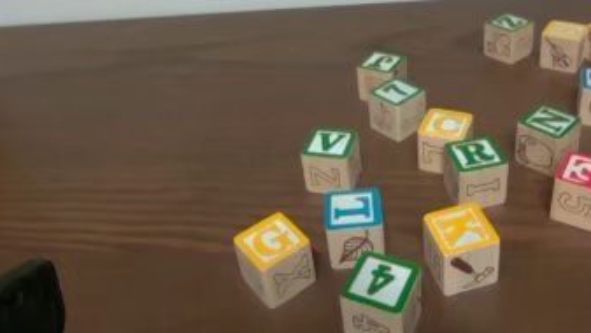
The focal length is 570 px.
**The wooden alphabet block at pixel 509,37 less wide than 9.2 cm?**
yep

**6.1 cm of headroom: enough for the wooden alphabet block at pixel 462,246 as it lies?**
yep

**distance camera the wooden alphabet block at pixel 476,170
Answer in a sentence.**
The wooden alphabet block at pixel 476,170 sits 32.3 cm from the camera.

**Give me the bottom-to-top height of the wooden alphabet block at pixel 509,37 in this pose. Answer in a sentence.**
The wooden alphabet block at pixel 509,37 rises 3.0 cm from the table.

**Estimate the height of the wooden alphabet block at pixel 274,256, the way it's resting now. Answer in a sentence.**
In this pose, the height of the wooden alphabet block at pixel 274,256 is 3.1 cm.

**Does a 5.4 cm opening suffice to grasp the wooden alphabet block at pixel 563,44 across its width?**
yep

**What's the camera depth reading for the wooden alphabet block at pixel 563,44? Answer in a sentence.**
The wooden alphabet block at pixel 563,44 lies at roughly 44.7 cm from the camera.

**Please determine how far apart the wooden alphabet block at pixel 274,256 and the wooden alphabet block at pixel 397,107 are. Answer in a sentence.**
Taking depth into account, the wooden alphabet block at pixel 274,256 and the wooden alphabet block at pixel 397,107 are 14.5 cm apart.

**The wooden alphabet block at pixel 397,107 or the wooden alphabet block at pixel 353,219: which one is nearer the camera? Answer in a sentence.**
In the comparison between the wooden alphabet block at pixel 397,107 and the wooden alphabet block at pixel 353,219, the closer to the camera is the wooden alphabet block at pixel 353,219.

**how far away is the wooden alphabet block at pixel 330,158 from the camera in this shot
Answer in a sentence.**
The wooden alphabet block at pixel 330,158 sits 34.6 cm from the camera.

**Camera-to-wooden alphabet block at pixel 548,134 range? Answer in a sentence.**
The camera sees the wooden alphabet block at pixel 548,134 at a depth of 34.4 cm.

